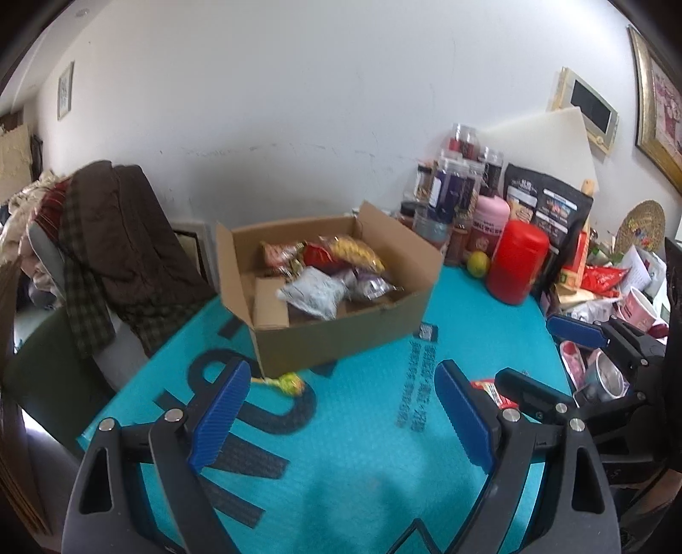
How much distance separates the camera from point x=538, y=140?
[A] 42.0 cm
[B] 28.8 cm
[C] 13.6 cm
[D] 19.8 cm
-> A
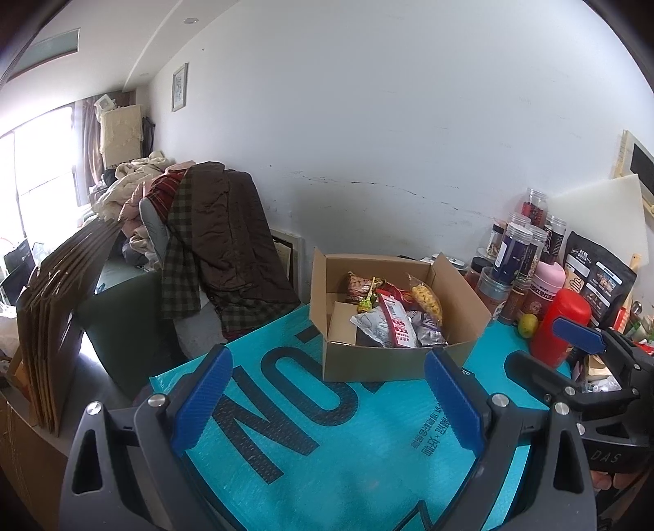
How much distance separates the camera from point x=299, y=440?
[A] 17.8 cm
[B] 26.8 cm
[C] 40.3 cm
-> B
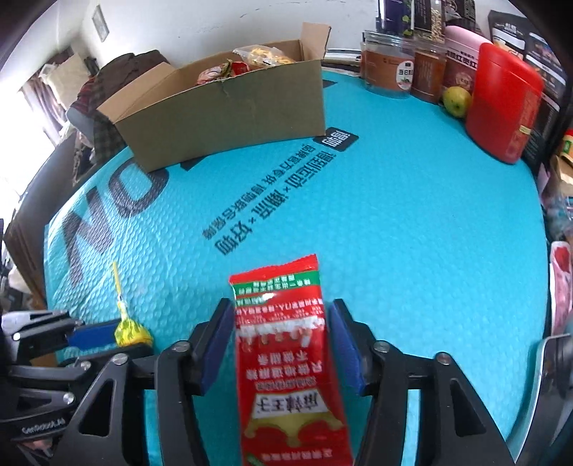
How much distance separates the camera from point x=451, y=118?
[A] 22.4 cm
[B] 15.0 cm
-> A
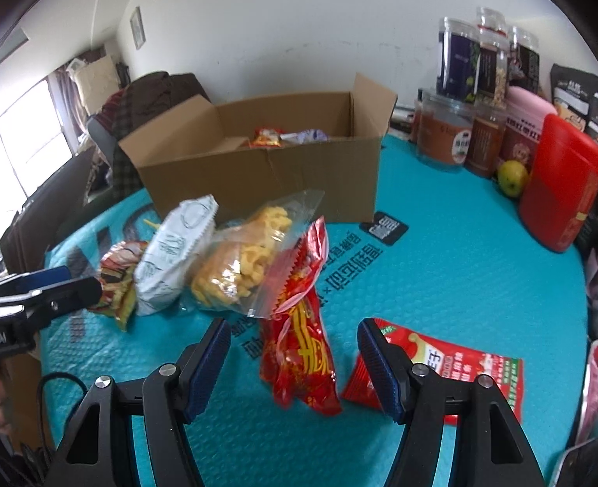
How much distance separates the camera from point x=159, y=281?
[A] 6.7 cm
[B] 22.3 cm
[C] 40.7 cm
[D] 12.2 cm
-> D
